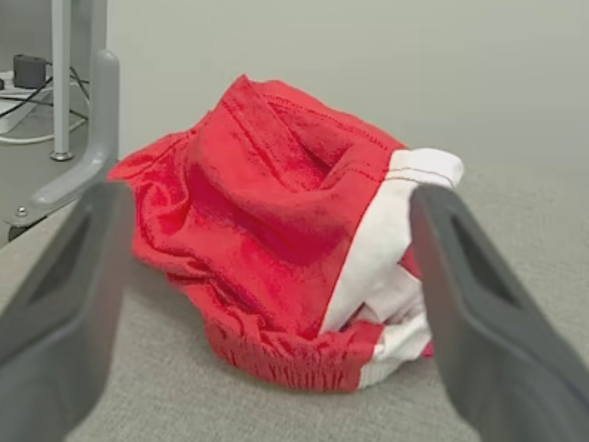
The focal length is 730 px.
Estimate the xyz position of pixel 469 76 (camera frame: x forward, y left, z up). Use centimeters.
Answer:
(82.1, -20.0, 16.5)

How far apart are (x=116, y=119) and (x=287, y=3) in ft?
1.119

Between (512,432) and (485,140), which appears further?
(485,140)

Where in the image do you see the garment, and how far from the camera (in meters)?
(295,251), 0.303 meters

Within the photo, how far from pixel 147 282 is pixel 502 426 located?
0.296 metres

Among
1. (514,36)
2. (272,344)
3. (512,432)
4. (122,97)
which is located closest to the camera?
(512,432)

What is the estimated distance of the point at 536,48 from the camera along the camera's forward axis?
0.776m

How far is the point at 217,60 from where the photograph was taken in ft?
3.125

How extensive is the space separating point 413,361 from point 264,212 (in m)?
0.091

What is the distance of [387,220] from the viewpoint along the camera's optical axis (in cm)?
27.6

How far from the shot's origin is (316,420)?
0.292 metres

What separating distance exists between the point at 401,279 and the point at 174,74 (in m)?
0.756

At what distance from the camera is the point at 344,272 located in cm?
28.1

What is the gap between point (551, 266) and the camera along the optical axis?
0.401 metres

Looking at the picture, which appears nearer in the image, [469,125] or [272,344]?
[272,344]

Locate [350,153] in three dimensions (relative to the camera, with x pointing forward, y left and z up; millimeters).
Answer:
(309, -24, 29)

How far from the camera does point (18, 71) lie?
56.23 inches

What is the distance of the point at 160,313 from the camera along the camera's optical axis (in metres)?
0.338
